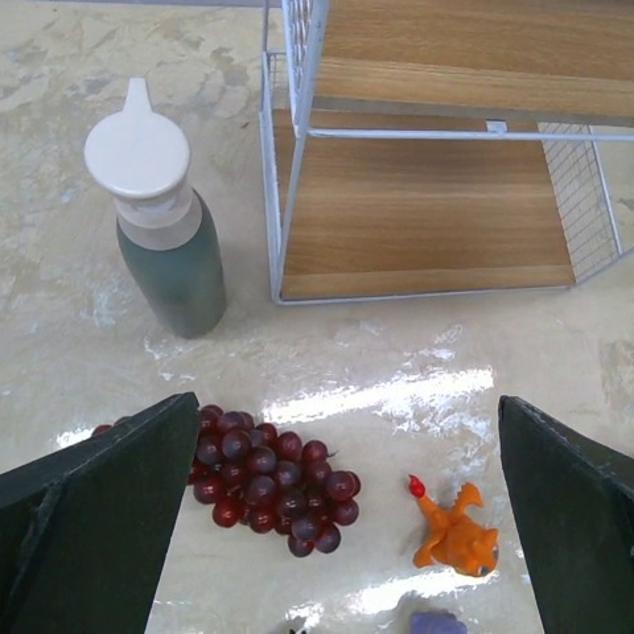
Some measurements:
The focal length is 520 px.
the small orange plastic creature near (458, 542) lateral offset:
right 72mm
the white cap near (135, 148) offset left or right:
left 105mm
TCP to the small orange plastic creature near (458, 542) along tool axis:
51mm
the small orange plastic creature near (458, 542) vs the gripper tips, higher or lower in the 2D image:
lower
